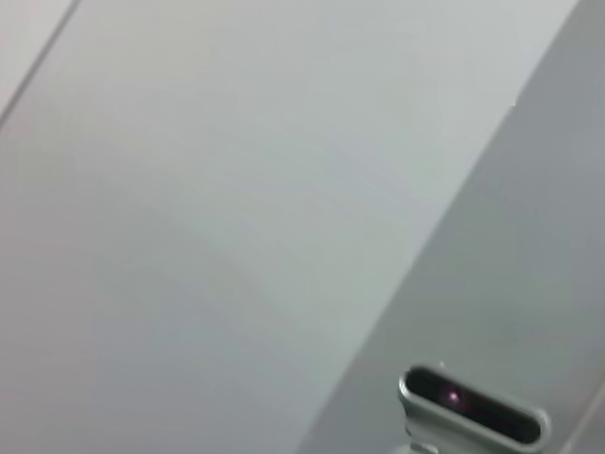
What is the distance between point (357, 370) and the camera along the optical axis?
60.95 inches

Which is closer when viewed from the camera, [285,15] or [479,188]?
[285,15]

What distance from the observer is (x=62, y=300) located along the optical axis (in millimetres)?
926

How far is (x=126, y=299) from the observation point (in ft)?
3.036

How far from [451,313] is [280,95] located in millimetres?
678

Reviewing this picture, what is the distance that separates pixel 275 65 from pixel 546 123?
0.748 m

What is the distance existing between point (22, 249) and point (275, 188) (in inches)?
9.46

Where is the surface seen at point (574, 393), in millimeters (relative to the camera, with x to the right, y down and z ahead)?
(384, 236, 1424)

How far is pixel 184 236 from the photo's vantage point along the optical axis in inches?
36.67

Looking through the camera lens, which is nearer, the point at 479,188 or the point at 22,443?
the point at 22,443

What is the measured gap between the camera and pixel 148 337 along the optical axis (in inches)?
36.28

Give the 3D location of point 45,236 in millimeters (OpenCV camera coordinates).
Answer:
(-237, 9, 932)

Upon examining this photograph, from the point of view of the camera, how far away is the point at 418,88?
949 mm

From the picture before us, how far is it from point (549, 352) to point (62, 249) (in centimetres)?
79.7

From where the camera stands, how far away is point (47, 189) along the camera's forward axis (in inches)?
36.84

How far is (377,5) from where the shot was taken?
95.4 centimetres

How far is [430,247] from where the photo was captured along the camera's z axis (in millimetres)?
1571

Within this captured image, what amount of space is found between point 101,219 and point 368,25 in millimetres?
305

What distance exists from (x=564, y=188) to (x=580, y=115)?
120mm

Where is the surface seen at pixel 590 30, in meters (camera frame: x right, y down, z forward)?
(0.448, -0.304, 1.611)
